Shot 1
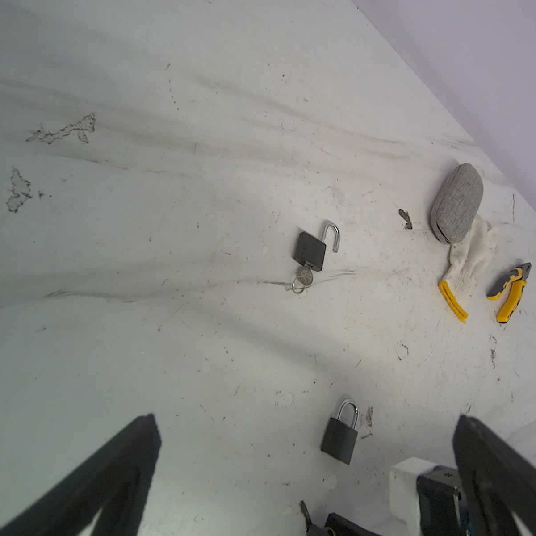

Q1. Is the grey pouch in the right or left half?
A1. right

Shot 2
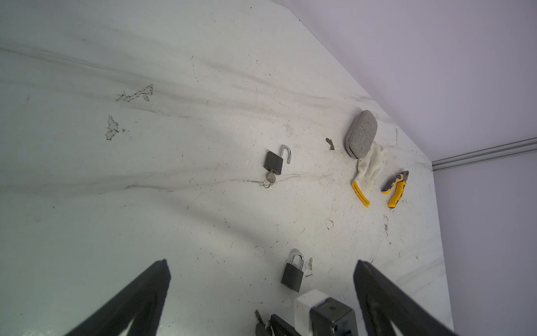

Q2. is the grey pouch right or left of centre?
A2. right

